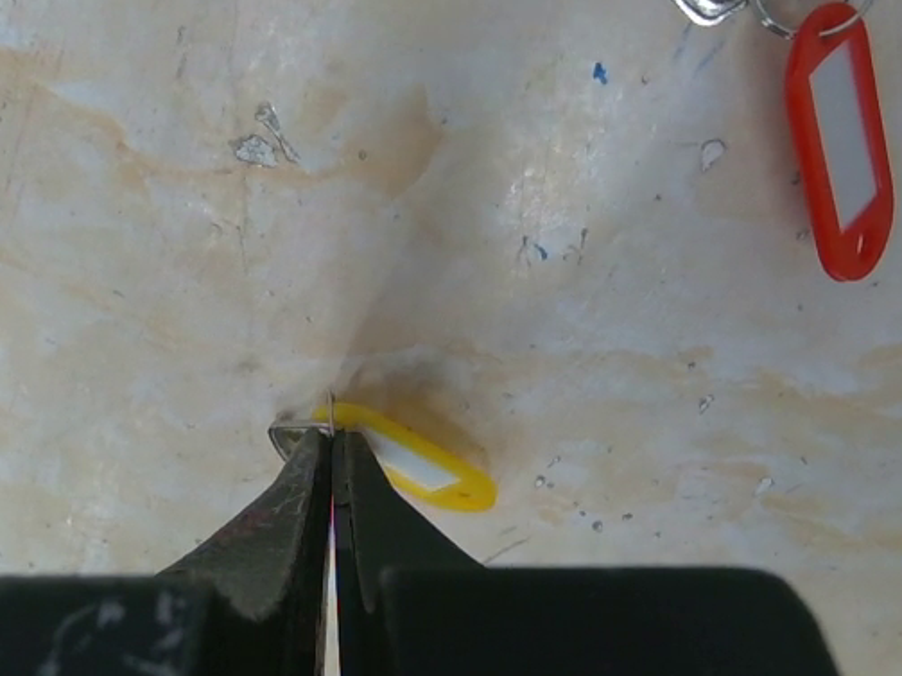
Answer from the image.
If the two objects were actually the same size, which would look smaller in the image, the yellow tag located at (x=424, y=470) or the red oblong tag located at (x=831, y=81)?
the yellow tag
If a banner gradually covered the image from the bottom up, which of the yellow tag located at (x=424, y=470) or the red oblong tag located at (x=831, y=81) would be hidden first?
the yellow tag
Suppose the image is cut down the middle and the two halves trade places. Would the red oblong tag located at (x=831, y=81) then sit in the left-hand half?
yes
Would the red oblong tag located at (x=831, y=81) need a longer hook than the yellow tag located at (x=424, y=470) to pull it in to the camera?
no
If the red oblong tag located at (x=831, y=81) were slid sideways to the farther side edge of the photo, which edge would it reach, right or left?
left
